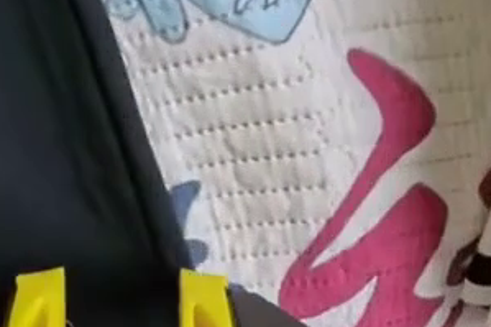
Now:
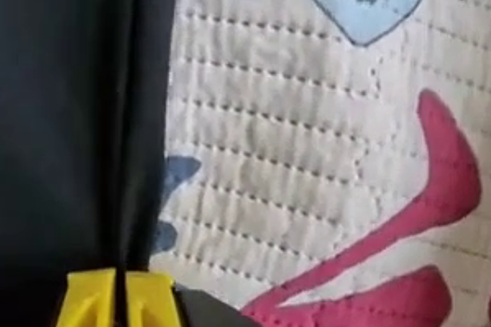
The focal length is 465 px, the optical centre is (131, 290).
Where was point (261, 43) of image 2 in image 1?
[205, 74]
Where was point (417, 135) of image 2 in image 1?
[359, 89]
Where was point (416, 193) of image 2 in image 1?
[378, 134]
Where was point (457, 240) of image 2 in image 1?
[430, 154]
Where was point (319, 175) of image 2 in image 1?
[294, 155]
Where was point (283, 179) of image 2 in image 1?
[268, 170]
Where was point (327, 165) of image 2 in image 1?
[297, 145]
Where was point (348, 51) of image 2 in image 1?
[274, 52]
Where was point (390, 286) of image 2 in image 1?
[390, 215]
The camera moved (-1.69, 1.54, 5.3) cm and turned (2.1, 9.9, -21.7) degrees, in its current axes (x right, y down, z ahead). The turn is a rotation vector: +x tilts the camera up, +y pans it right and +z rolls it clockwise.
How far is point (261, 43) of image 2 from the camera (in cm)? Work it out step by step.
Same point in image 1: (205, 74)
Lens distortion: too large to triangulate
Estimated depth ~ 16.3 cm
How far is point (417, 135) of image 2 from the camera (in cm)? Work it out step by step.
Same point in image 1: (359, 89)
Lens distortion: too large to triangulate
Estimated depth ~ 16.3 cm
